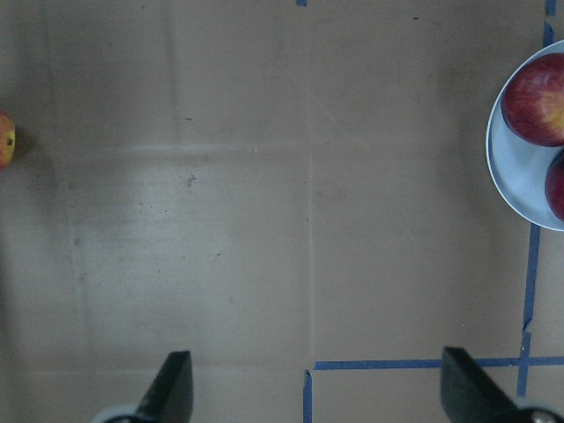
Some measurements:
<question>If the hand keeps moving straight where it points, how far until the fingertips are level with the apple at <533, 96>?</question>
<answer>Around 0.193 m to go.</answer>
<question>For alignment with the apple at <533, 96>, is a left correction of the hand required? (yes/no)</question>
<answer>No</answer>
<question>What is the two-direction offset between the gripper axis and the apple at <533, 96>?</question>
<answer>Move 0.194 m to the right and 0.132 m up.</answer>
